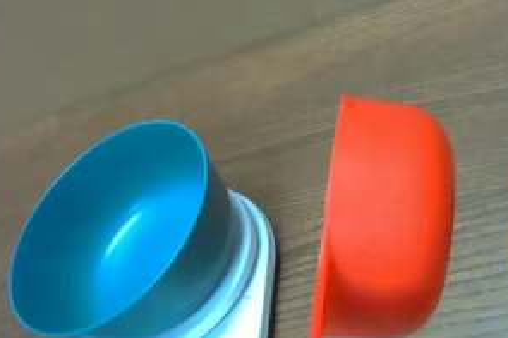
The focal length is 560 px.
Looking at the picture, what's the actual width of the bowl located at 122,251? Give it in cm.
about 16.4 cm
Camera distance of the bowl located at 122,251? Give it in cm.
about 44.5 cm
